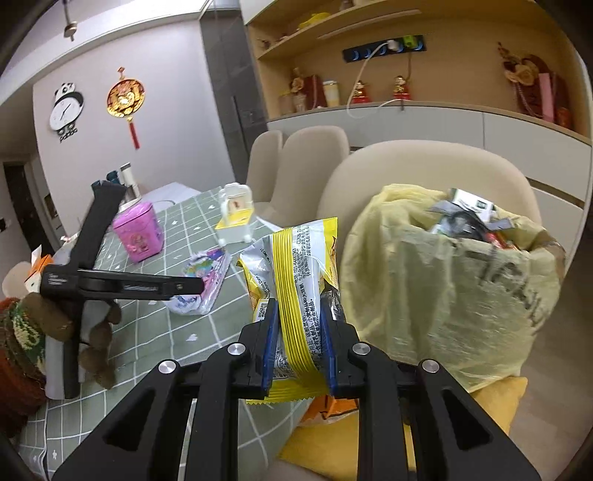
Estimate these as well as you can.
point (305, 300) distance to camera - 11 centimetres
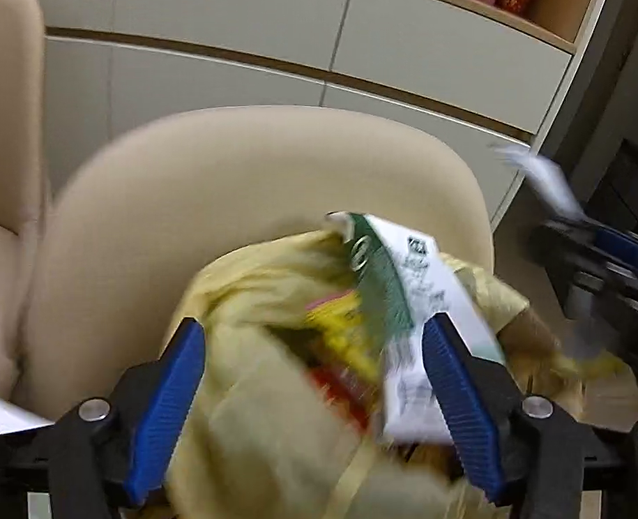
point (527, 464) distance to camera - 6 centimetres
